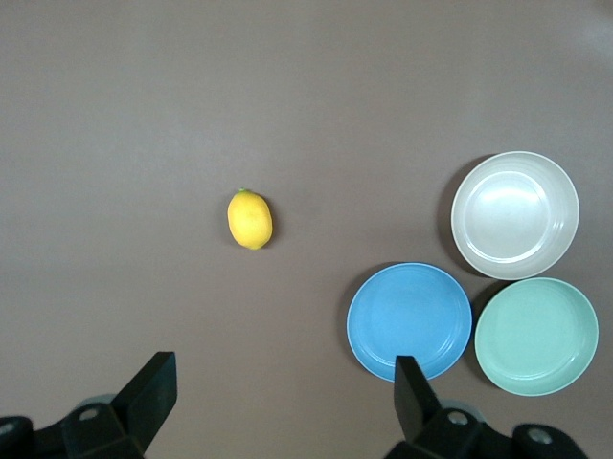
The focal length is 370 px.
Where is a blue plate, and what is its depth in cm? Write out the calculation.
Pixel: (409, 310)
Edge pixels: (346, 325), (471, 316)
Apparent size = √((471 − 346)² + (325 − 316)²) = 125 px
True size ≈ 19.7 cm
Distance = focal length × true size / apparent size = 370 × 19.7 / 125 = 58.3 cm
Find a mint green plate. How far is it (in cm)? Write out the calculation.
Pixel: (537, 329)
Edge pixels: (536, 277), (536, 395)
Apparent size = 395 − 277 = 118 px
True size ≈ 19.6 cm
Distance = focal length × true size / apparent size = 370 × 19.6 / 118 = 61.5 cm
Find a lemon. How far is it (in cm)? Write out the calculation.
Pixel: (250, 220)
Edge pixels: (249, 190), (249, 248)
Apparent size = 248 − 190 = 58 px
True size ≈ 8.4 cm
Distance = focal length × true size / apparent size = 370 × 8.4 / 58 = 53.6 cm
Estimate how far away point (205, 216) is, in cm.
58.7
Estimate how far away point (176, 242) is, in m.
0.591
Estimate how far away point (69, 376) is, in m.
0.616
